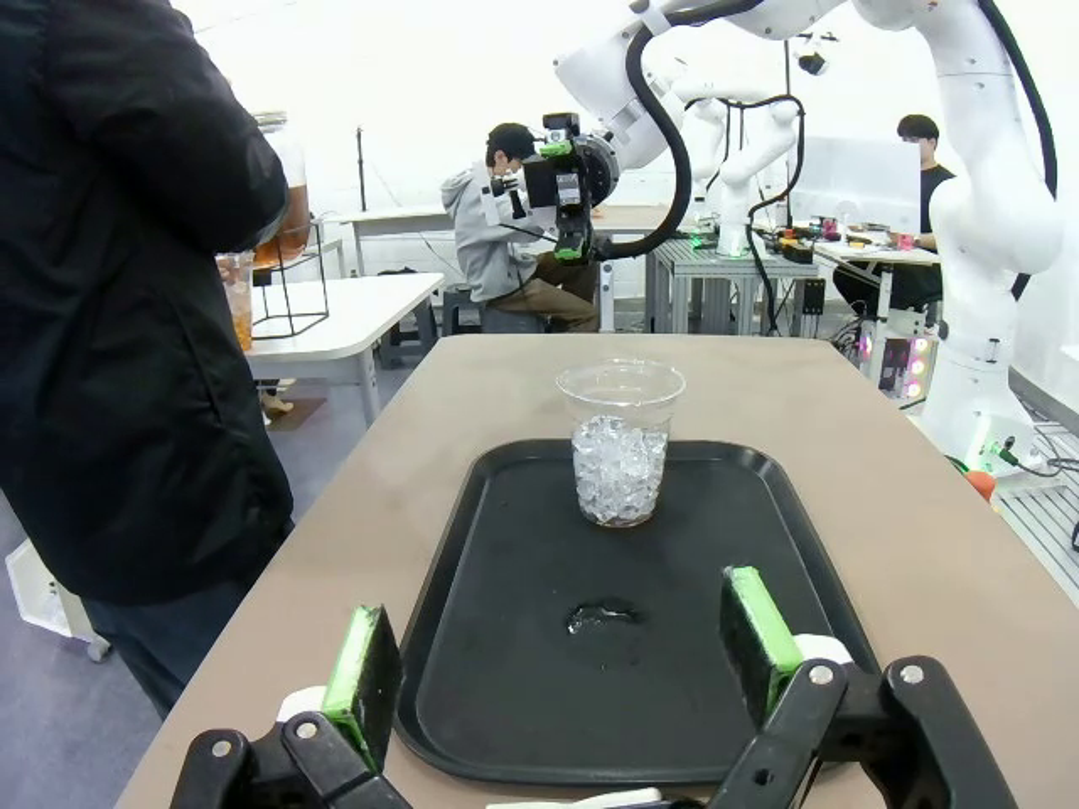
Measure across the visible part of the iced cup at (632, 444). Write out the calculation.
Real size: about 12.4 cm
Opposite edges: (616, 359), (646, 519)
Apparent size = sqrt((646 - 616)^2 + (519 - 359)^2) = 163 px
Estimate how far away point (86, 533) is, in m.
0.384
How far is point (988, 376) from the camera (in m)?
0.648
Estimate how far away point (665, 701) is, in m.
0.297
